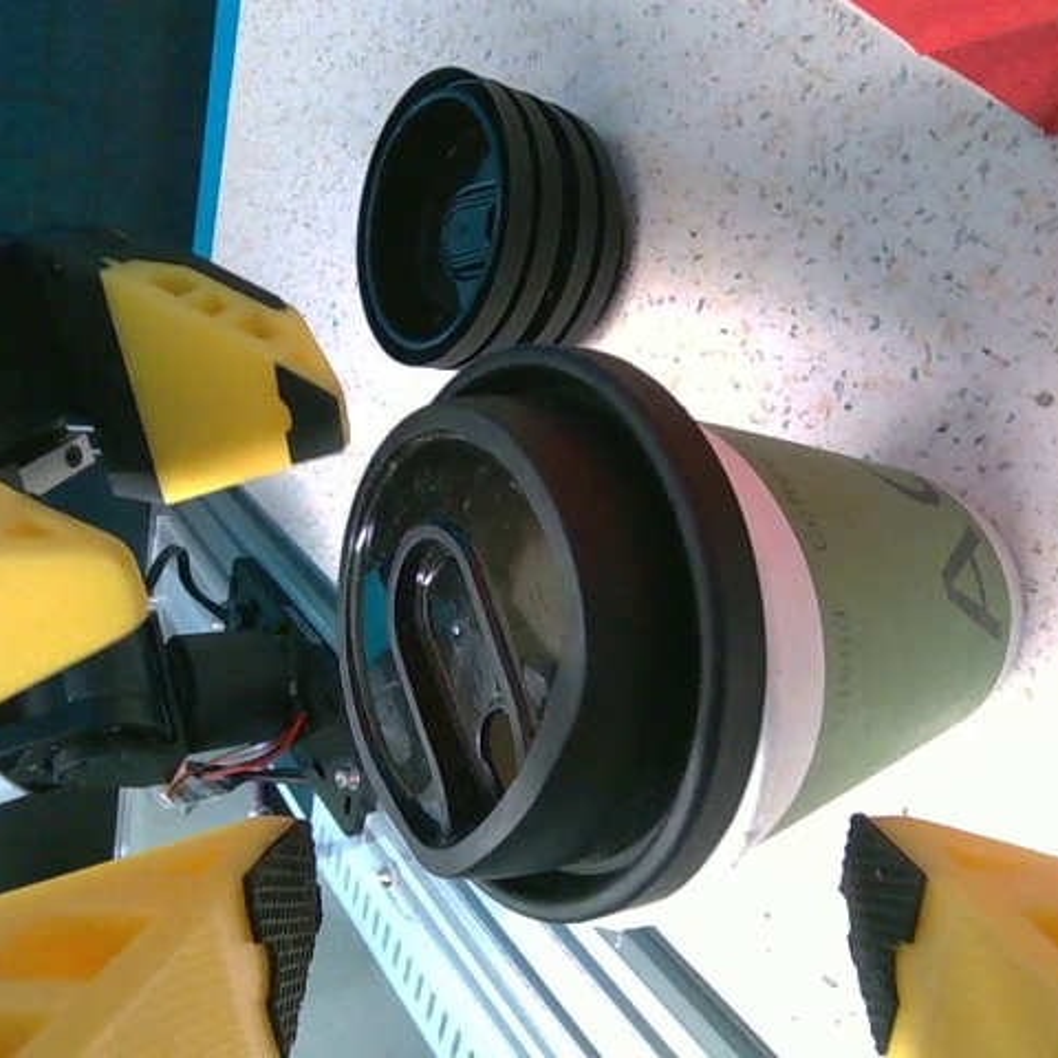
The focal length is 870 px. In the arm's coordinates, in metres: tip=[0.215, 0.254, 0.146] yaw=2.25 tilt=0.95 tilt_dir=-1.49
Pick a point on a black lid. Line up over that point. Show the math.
Black lid: pixel (554, 611)
Spot straight below the gripper: (724, 812)
Error right in the picture ≈ -0.013 m
Error up in the picture ≈ 0.026 m
Picture right, in the arm's axes = (cos(yaw), sin(yaw)) = (cos(2.25), sin(2.25)) = (-0.628, 0.778)
Picture up, in the arm's axes = (-sin(yaw), cos(yaw)) = (-0.778, -0.628)
Move = error right * picture right + error up * picture up = -0.013 * (-0.628, 0.778) + 0.026 * (-0.778, -0.628) = (-0.012, -0.026) m
Target = tip + move = (0.215, 0.254) + (-0.012, -0.026) = (0.203, 0.228) m
Length of the move = sqrt((-0.012)^2 + (-0.026)^2) = 0.029 m
Already lined up (within 0.02 m)? 0.029 >= 0.02, so no
